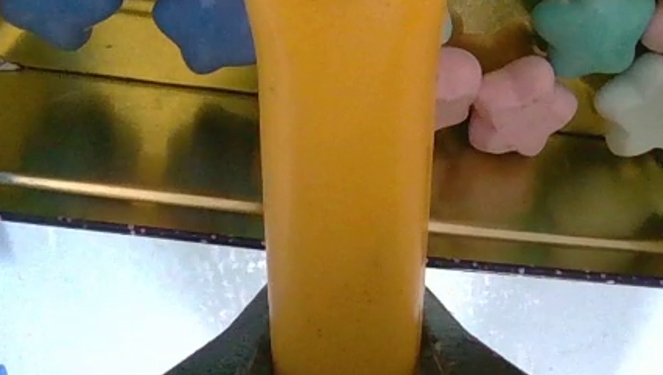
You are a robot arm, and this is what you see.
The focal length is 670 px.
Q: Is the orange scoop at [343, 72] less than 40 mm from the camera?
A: No
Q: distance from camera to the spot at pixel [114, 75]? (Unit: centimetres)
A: 15.4 cm
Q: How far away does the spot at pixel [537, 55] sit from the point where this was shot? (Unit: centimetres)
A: 15.0 cm
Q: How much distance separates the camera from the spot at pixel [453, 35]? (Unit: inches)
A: 5.8 in
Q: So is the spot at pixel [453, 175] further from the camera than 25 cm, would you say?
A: No
